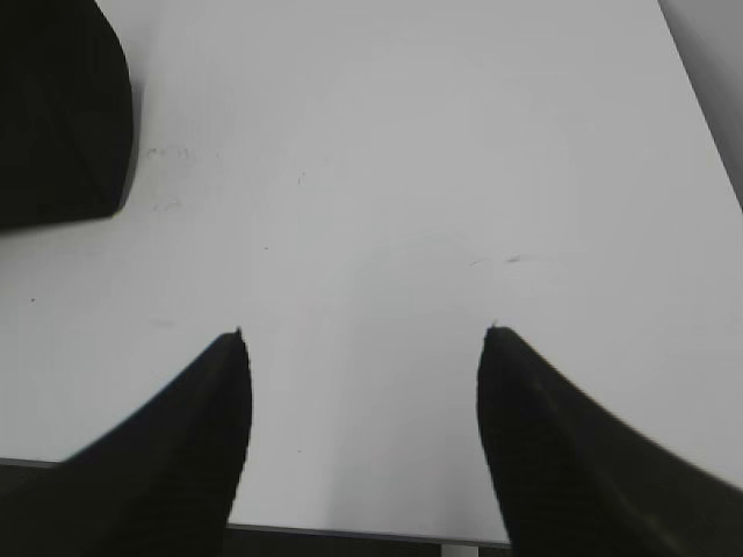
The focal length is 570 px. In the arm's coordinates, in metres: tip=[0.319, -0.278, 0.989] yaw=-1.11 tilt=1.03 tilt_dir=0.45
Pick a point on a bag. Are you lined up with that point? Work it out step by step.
Bag: pixel (58, 116)
Spot straight below the gripper: (359, 540)
Offset right in the picture ~ -0.180 m
Offset up in the picture ~ 0.226 m
Picture right, in the arm's axes = (cos(yaw), sin(yaw)) = (cos(-1.11), sin(-1.11)) = (0.445, -0.896)
Picture up, in the arm's axes = (-sin(yaw), cos(yaw)) = (0.896, 0.445)
Move = offset right * picture right + offset up * picture up = -0.180 * (0.445, -0.896) + 0.226 * (0.896, 0.445) = (0.122, 0.262) m
New position = tip + move = (0.319, -0.278) + (0.122, 0.262) = (0.441, -0.016) m
Distance to move = sqrt(0.122**2 + 0.262**2) = 0.289 m
Lined up (within 0.02 m)? 0.289 >= 0.02, so no
